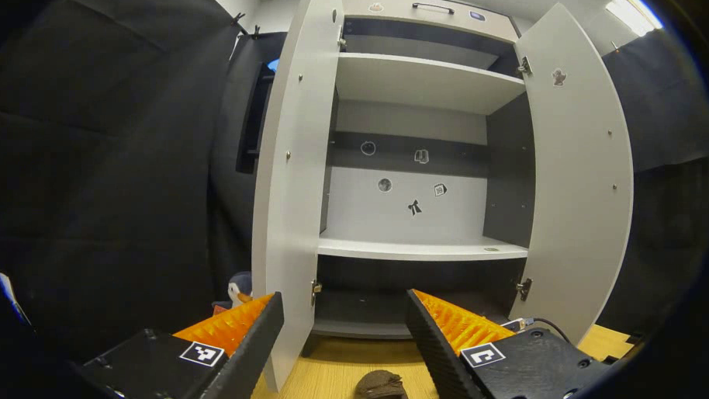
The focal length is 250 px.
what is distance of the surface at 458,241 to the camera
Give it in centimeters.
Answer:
66.3 cm
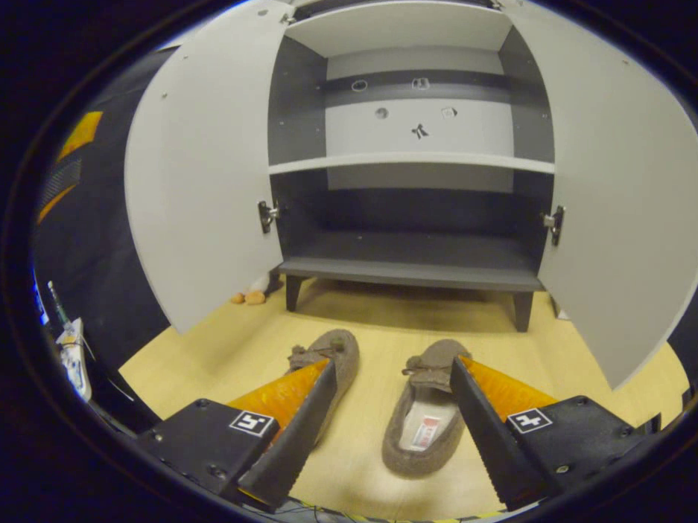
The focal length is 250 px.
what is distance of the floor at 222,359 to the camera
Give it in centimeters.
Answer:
35.7 cm
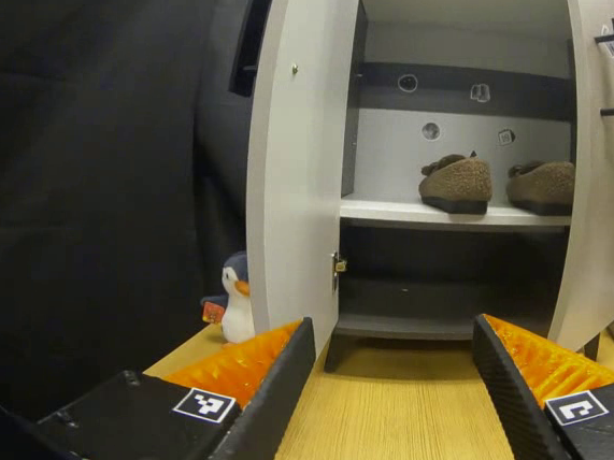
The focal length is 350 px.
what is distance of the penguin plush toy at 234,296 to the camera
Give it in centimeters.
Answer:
62.1 cm
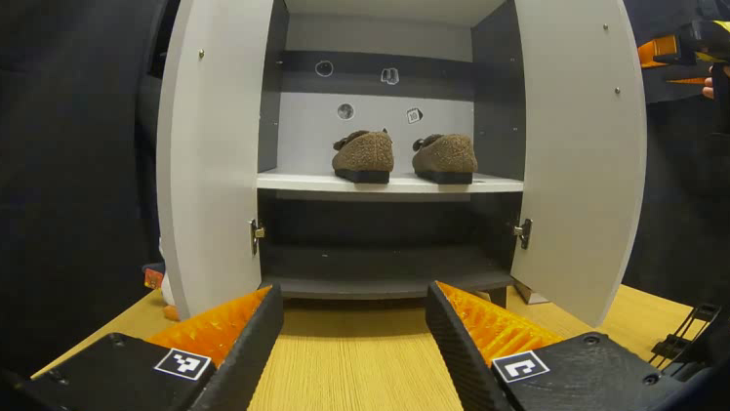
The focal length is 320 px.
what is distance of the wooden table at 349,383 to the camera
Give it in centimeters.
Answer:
41.1 cm
